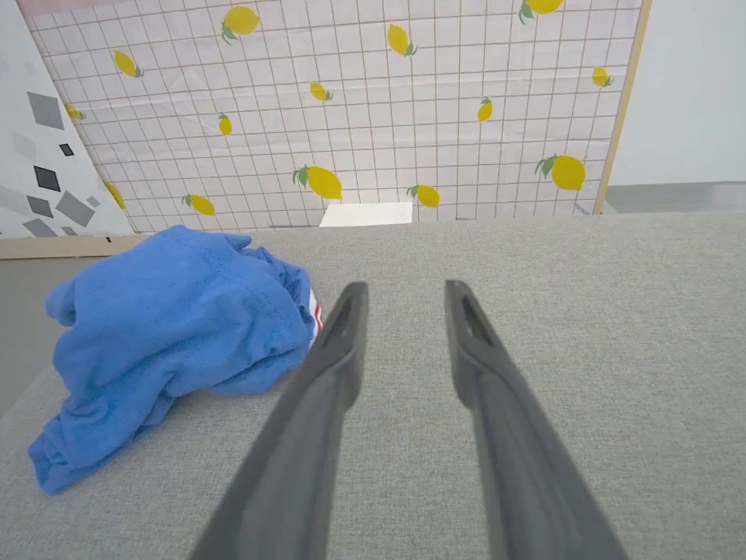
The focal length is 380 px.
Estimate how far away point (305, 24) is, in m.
0.740
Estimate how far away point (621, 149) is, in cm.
102.9
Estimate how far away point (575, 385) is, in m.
0.243
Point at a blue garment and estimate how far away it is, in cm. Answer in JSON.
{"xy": [187, 316], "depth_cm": 22.5}
